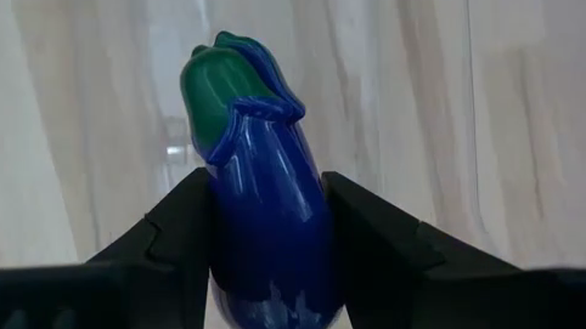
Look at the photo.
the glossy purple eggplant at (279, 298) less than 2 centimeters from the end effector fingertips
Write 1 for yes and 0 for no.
0
